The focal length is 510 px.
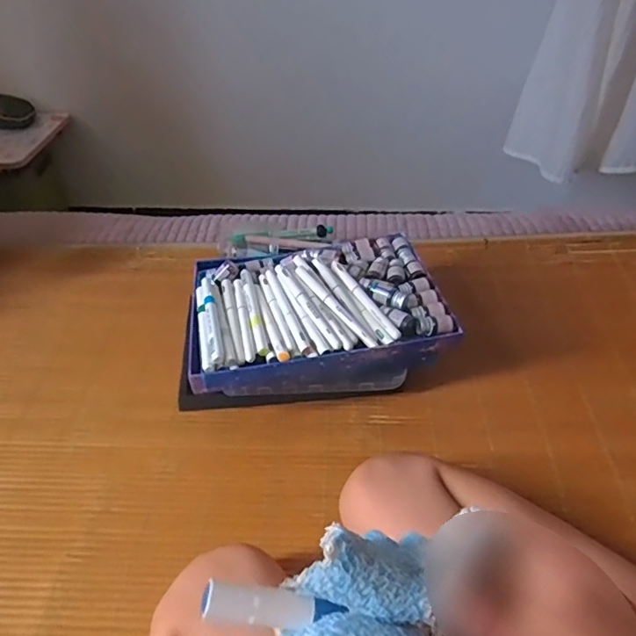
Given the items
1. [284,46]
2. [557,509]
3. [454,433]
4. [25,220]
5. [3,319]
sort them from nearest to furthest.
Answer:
[557,509] → [454,433] → [3,319] → [25,220] → [284,46]

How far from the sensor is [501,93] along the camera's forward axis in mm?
1177

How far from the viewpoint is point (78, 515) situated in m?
0.51

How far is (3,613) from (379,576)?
0.44m

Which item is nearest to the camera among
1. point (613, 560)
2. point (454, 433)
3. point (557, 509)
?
point (613, 560)

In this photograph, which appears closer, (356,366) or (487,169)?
(356,366)

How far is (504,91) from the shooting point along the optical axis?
3.837 ft

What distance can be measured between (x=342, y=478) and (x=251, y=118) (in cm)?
125.4

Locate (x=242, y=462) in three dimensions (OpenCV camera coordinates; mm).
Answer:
(-82, 156, 555)

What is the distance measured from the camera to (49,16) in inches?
51.36

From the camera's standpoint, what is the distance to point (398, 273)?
611 millimetres

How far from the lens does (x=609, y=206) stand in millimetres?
1054

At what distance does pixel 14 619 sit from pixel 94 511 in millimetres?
104

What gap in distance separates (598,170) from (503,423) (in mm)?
722

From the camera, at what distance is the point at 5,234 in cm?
84.8

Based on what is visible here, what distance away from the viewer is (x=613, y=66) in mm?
972

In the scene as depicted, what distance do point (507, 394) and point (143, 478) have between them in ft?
1.37

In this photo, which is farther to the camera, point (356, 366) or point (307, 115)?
point (307, 115)

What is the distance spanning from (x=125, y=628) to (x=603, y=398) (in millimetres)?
545

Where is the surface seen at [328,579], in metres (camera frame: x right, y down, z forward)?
(0.003, 0.088, 0.173)

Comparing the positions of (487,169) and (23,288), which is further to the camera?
(487,169)

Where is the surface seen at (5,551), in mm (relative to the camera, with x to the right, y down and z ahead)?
(-298, 222, 491)

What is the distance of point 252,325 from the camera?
0.56m
